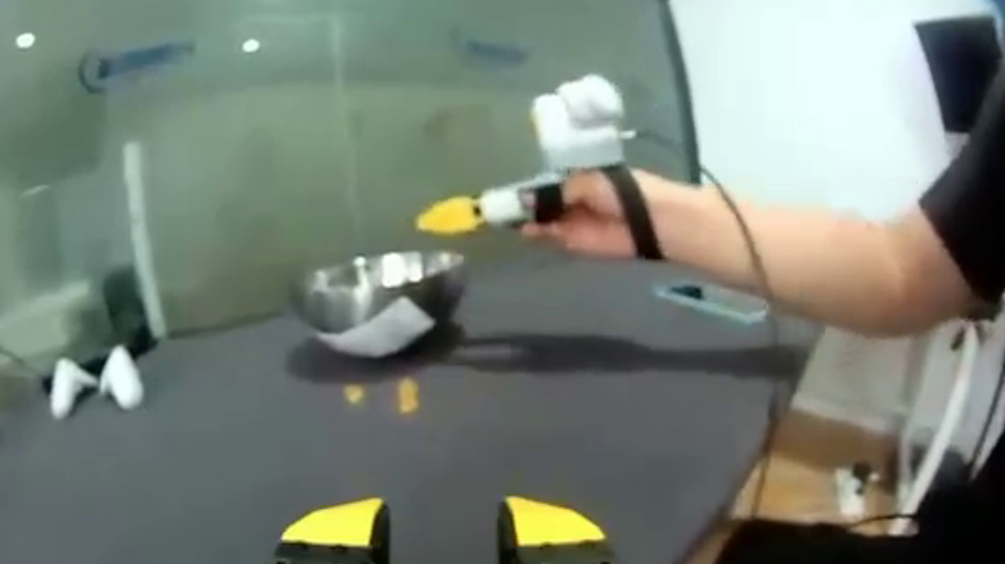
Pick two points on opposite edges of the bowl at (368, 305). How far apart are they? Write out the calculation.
Real span ≈ 16.0 cm
Edge pixels: (294, 304), (457, 304)
Span in pixels = 457 - 294 = 163 px
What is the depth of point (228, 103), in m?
0.576
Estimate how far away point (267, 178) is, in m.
0.651
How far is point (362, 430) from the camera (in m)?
0.281
